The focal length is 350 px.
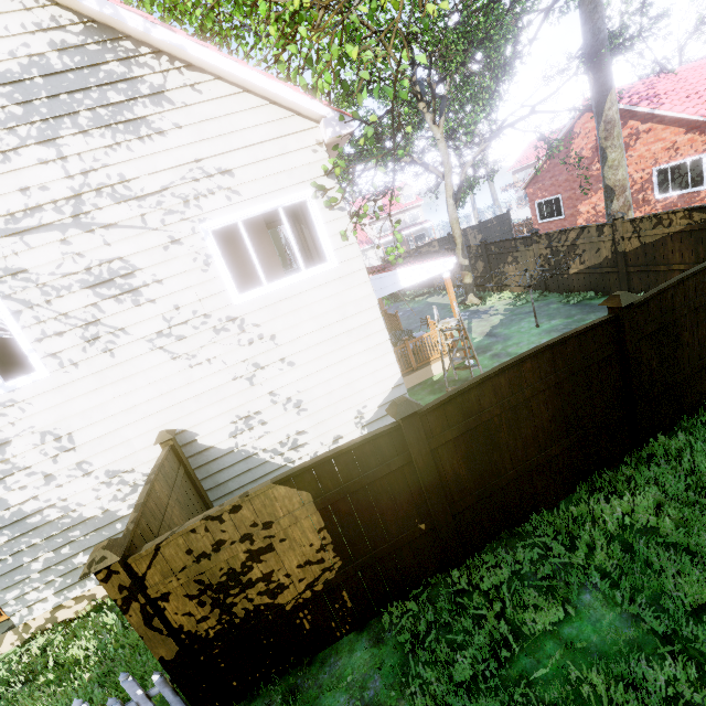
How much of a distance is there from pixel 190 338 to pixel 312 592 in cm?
430

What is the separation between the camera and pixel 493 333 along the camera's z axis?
12023mm

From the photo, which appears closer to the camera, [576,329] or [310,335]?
[576,329]

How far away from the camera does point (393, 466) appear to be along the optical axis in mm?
4125

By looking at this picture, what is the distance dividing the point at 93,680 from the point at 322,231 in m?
7.58

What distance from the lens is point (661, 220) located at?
9508mm

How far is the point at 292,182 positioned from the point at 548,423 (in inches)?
217

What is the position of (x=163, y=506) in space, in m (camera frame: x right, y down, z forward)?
(-2.58, 2.09, 4.80)

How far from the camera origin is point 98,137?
204 inches

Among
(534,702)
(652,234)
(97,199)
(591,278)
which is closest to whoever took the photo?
(534,702)

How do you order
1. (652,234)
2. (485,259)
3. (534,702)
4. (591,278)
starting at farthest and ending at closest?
(485,259), (591,278), (652,234), (534,702)

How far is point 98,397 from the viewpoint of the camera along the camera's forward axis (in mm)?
5797

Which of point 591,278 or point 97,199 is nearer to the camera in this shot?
point 97,199

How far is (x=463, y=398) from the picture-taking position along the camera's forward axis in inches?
168

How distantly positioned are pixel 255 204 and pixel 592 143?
20.5 metres

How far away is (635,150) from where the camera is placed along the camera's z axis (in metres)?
16.7

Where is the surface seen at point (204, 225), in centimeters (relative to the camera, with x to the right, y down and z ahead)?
(-244, -209, 580)

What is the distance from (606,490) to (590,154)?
67.3ft

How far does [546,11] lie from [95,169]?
18.4 meters

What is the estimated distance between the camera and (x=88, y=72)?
502 cm

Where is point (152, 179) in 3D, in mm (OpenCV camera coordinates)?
(-3108, -2697, 5480)

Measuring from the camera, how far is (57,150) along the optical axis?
16.6ft

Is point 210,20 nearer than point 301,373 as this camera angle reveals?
No
